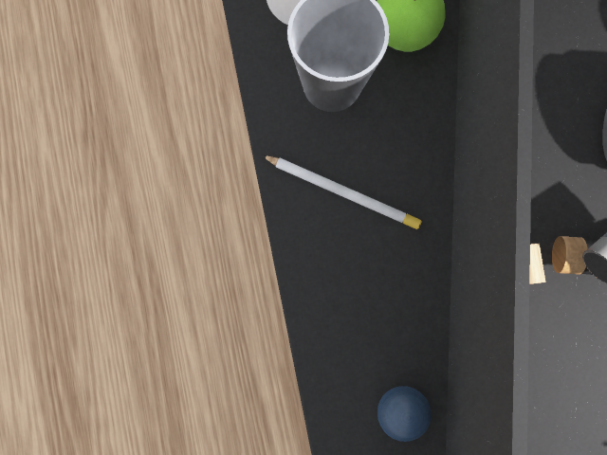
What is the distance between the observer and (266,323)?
139.4 centimetres

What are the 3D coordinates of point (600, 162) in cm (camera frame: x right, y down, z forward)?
(26.0, -5.7, 56.1)

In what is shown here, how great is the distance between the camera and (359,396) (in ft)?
1.766

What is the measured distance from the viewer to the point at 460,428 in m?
0.489

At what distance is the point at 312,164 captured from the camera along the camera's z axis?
56.4 centimetres

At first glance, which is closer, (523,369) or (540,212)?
(523,369)

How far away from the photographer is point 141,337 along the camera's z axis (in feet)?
4.563

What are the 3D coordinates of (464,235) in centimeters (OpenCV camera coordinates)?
(12.9, 0.6, 51.3)

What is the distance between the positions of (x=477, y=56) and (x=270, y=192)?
0.204 m

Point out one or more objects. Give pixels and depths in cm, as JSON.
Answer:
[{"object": "cup", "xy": [337, 48], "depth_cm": 55.6}, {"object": "ball", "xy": [404, 413], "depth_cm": 49.5}]

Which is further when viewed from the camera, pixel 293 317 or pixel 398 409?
pixel 293 317

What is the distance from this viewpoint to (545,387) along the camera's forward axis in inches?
21.11

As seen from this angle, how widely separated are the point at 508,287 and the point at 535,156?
210 mm

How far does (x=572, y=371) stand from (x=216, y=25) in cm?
119.1

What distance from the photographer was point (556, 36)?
0.575 metres

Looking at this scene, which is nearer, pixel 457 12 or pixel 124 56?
pixel 457 12

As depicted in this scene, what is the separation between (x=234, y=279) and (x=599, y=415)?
3.151ft

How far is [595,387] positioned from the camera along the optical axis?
1.759 ft
